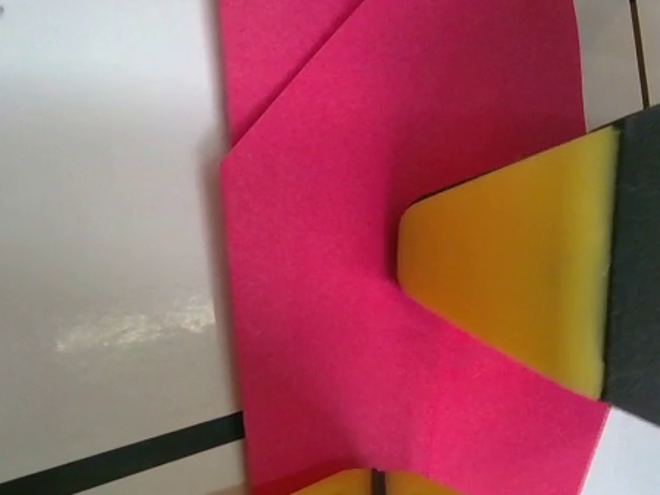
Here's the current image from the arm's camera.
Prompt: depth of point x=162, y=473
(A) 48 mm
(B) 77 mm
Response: B

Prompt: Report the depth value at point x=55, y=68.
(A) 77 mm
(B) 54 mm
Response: A

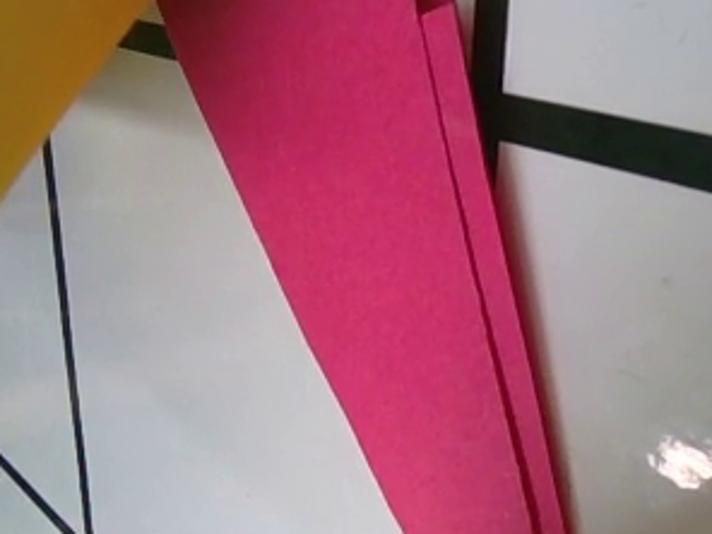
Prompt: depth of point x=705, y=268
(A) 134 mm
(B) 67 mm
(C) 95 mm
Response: B

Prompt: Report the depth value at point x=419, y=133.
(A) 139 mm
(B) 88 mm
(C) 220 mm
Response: B

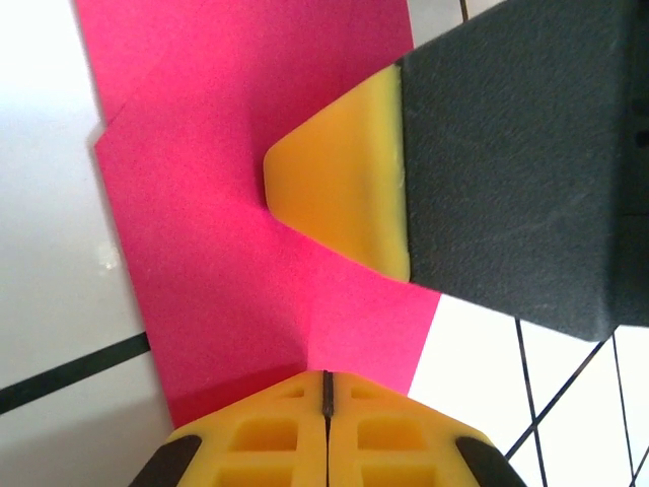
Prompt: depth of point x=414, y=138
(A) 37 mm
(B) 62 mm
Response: B

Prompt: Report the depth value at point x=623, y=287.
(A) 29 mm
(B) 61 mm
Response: B

